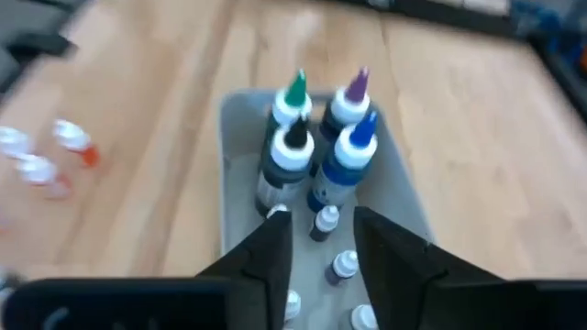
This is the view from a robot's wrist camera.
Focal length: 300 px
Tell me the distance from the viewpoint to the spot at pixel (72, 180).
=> The camera is 252 mm from the spot at pixel (72, 180).
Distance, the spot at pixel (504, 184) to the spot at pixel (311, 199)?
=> Around 243 mm, point to point.
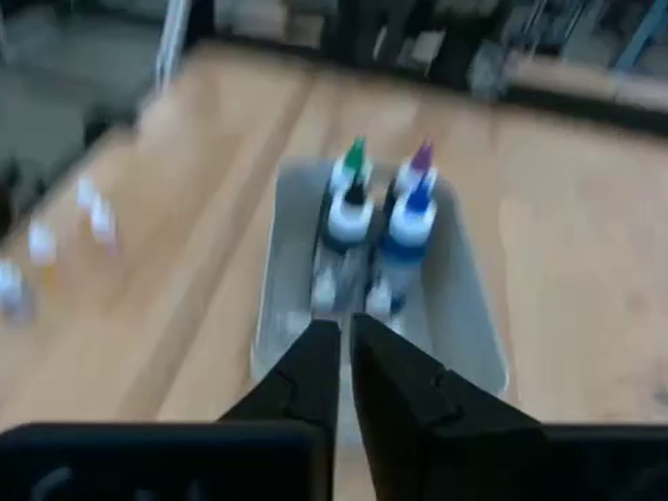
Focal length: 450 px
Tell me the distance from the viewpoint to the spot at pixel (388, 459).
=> The camera is 76 mm from the spot at pixel (388, 459).
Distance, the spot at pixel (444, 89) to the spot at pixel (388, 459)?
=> Around 636 mm, point to point.
